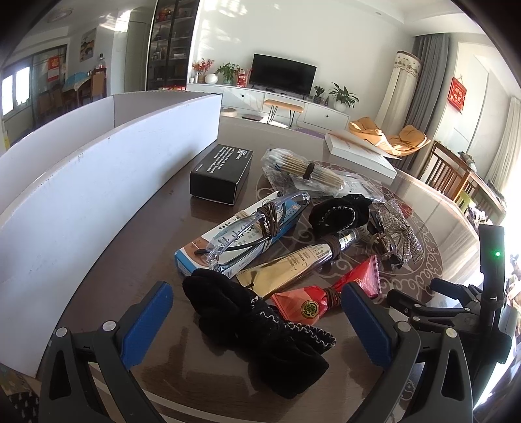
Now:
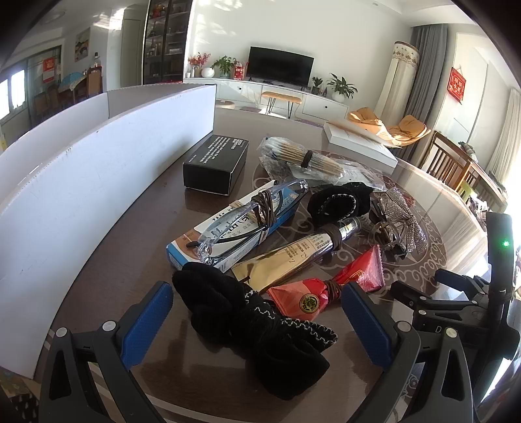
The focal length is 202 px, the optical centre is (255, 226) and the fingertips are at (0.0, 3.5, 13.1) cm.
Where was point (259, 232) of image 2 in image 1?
[263, 241]
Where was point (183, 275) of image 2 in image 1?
[192, 281]
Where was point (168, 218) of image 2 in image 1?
[174, 224]
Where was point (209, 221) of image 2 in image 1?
[216, 230]
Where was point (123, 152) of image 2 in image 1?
[133, 160]
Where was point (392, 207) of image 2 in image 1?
[390, 219]
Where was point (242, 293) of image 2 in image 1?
[248, 298]
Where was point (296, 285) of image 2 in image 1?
[297, 292]
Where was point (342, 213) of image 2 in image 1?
[341, 225]
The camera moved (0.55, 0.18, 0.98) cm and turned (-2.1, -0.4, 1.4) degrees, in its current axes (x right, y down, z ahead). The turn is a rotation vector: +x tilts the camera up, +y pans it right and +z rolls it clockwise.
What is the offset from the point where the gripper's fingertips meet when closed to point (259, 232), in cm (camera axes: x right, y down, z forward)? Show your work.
In image 1: (263, 241)
Lens distortion: small
Without the rotation = (263, 241) rotated by (2.1, 0.4, -1.4) degrees = (265, 233)
Shift in x = 265 - 259 = 6 px, too small to triangulate
Depth by eye: about 16.4 cm
Right of the camera = (x - centre x) * depth / focal length = (259 - 255) * 16.4 / 202 = 0.3 cm
Down from the camera = (y - centre y) * depth / focal length = (232 - 226) * 16.4 / 202 = 0.5 cm
From the fingertips = (right, down, depth) - fingertips = (0.3, 0.5, 16.4) - (0.0, 3.5, 13.1) = (0.3, -3.0, 3.3) cm
Would closing now pinch that exact spot? no
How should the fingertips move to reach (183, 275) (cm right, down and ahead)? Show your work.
In image 1: (192, 281)
Lens distortion: too large to triangulate
Depth by eye: about 11.6 cm
Right of the camera: about -4.4 cm
Down from the camera: about 3.0 cm
From the fingertips = (right, down, depth) - fingertips = (-4.4, 3.0, 11.6) - (0.0, 3.5, 13.1) = (-4.4, -0.5, -1.5) cm
Would closing now pinch that exact spot? maybe
